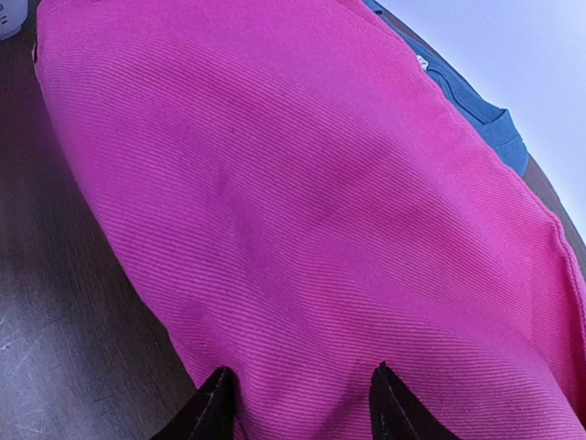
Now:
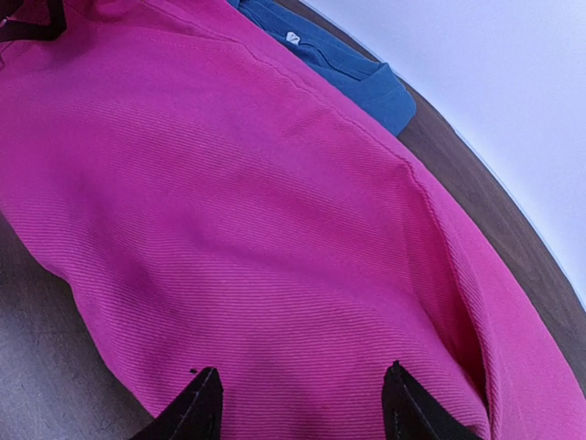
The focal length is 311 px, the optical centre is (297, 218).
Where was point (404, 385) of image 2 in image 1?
on the gripper
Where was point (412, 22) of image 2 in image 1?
[517, 65]
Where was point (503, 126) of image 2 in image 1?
out of view
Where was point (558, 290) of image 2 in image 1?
out of view
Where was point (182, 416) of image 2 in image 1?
on the gripper
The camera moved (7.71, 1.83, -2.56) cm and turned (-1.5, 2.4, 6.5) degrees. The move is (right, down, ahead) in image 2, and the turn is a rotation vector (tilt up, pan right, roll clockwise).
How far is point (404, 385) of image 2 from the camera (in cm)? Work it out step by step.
Match in image 1: it moves with the camera, so can't triangulate
Depth by eye ≈ 7.6 cm
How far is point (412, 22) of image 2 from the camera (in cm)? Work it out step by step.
Match in image 1: (517, 65)
Lens distortion: too large to triangulate
Depth by eye ≈ 27.0 cm
